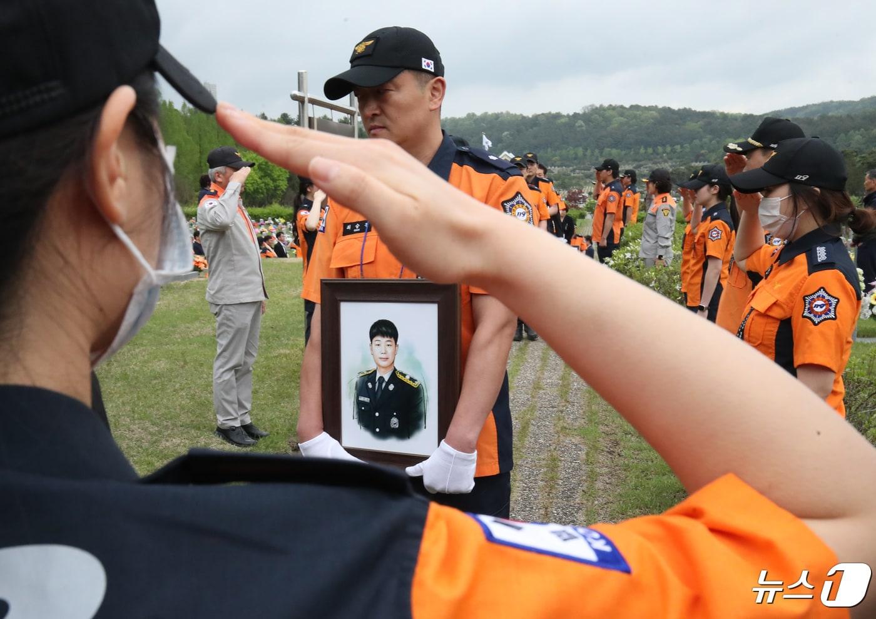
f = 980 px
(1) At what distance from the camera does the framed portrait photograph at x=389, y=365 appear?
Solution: Looks like 208.0 centimeters.
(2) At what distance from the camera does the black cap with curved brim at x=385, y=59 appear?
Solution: Looks like 220.7 centimeters.
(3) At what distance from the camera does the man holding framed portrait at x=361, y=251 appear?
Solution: Looks like 217.6 centimeters.
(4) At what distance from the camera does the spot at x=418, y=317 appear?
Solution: Looks like 203.3 centimeters.
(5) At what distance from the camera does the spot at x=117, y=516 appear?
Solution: Looks like 91.6 centimeters.
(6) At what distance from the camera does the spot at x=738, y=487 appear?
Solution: Looks like 100.6 centimeters.
